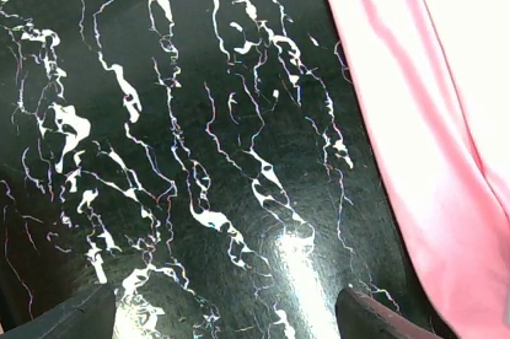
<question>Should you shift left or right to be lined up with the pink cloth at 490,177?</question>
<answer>right</answer>
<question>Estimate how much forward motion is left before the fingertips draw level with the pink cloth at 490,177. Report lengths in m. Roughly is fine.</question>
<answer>roughly 0.23 metres</answer>
